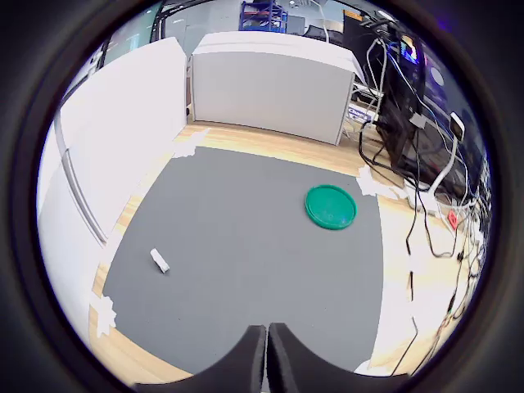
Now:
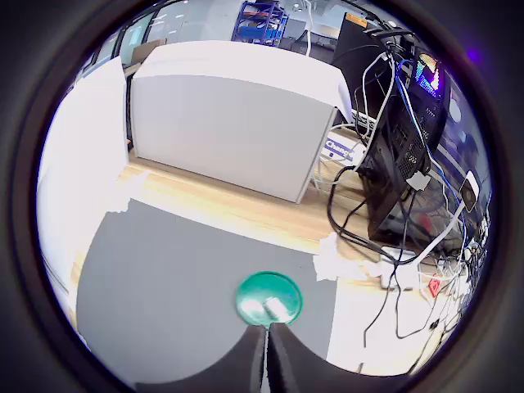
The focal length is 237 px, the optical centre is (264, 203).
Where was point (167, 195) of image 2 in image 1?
[230, 141]
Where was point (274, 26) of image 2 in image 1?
[276, 23]
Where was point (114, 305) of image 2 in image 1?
[179, 232]
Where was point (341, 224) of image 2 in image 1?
[371, 158]
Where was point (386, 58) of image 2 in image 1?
[379, 42]
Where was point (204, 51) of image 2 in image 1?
[253, 37]
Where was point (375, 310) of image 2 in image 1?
[409, 224]
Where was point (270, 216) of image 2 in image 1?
[318, 152]
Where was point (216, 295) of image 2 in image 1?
[287, 204]
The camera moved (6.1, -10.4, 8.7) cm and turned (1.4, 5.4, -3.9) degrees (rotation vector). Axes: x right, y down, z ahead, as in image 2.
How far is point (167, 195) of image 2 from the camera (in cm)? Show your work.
In image 1: (230, 141)
Lens distortion: too large to triangulate
Estimated depth: about 35.9 cm
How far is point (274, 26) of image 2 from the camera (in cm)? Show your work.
In image 1: (276, 23)
Lens distortion: too large to triangulate
Estimated depth: about 306.6 cm
